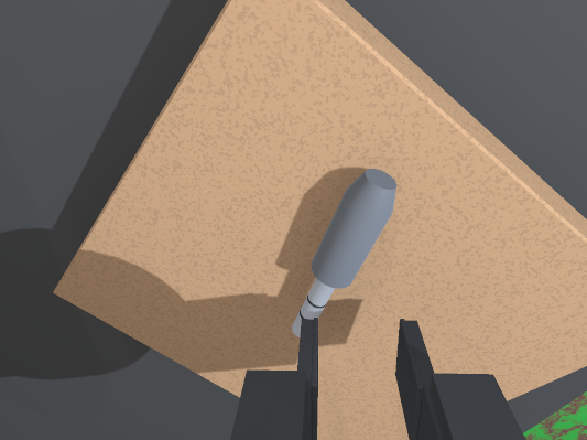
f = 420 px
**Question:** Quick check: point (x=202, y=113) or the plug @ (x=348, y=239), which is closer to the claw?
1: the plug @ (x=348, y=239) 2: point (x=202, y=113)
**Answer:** 1

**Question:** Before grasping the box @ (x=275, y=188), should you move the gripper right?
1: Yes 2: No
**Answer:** 2

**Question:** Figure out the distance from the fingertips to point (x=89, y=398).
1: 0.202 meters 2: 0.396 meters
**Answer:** 1

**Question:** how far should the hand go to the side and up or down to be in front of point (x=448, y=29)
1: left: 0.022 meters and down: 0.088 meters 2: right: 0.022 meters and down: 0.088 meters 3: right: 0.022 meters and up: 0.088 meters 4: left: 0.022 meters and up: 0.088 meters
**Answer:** 3

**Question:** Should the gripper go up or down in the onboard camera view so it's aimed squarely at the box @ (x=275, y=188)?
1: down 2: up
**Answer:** 2

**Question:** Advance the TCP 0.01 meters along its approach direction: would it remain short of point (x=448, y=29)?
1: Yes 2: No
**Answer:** 1

